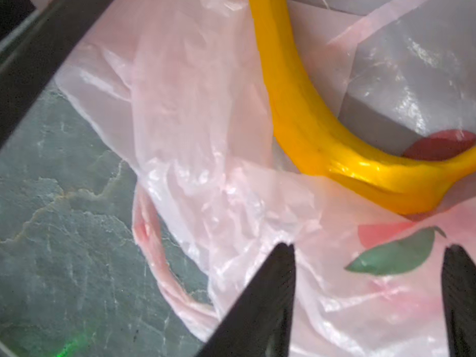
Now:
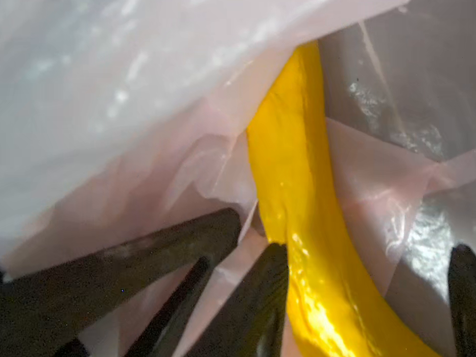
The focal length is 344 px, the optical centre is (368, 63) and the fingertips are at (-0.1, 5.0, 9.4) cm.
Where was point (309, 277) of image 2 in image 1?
[279, 86]
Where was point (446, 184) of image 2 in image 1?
[368, 32]
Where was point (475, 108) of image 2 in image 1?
out of view
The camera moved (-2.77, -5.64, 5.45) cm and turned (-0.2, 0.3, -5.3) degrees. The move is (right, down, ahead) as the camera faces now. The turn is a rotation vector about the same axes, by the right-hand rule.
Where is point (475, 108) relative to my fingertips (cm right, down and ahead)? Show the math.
Match in image 1: out of view, so can't triangulate
Estimated depth ≈ 12.3 cm
Right of the camera = (x - centre x) * depth / focal length = (475 - 368) * 12.3 / 344 = 3.8 cm
Down from the camera = (y - centre y) * depth / focal length = (108 - 63) * 12.3 / 344 = 1.6 cm
Offset = (right, down, depth) - fingertips = (3.8, 1.6, 12.3) - (-0.1, 5.0, 9.4) = (3.9, -3.4, 2.9) cm
Would the fingertips close on that exact spot? no
